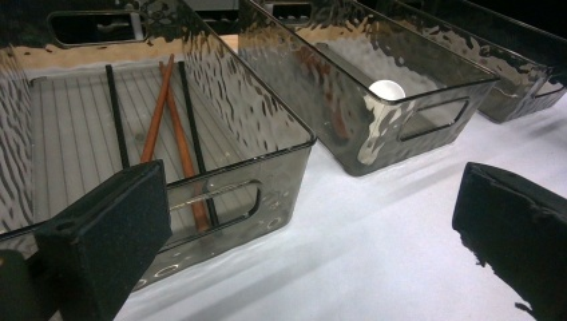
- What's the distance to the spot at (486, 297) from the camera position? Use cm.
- 18.7 centimetres.
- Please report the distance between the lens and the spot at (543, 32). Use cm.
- 40.8 centimetres.
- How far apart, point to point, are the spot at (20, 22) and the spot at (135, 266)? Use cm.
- 31.0 centimetres.
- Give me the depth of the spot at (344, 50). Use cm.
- 42.4 centimetres.
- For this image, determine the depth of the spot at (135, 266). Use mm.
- 70 millimetres.
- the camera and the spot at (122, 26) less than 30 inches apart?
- No.
